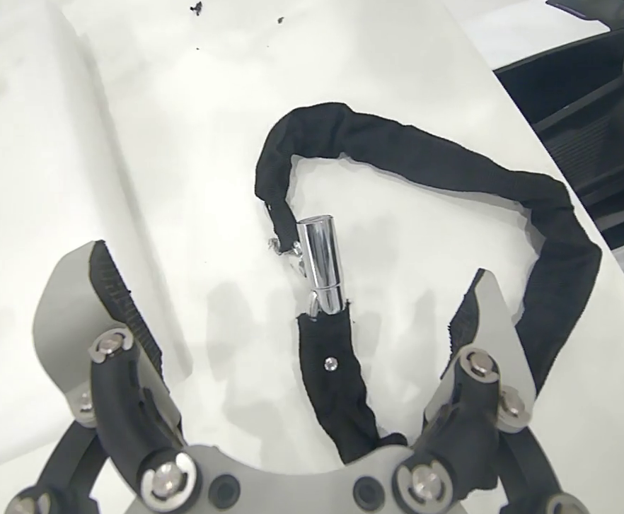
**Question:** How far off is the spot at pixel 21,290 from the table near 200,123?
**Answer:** 6.0 in

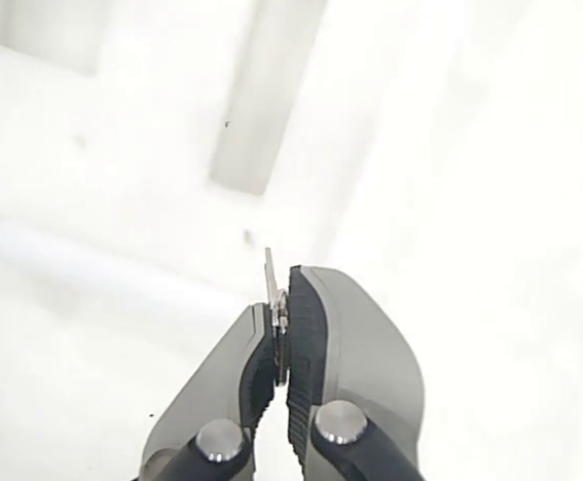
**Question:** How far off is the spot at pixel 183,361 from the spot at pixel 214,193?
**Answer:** 4.0 in

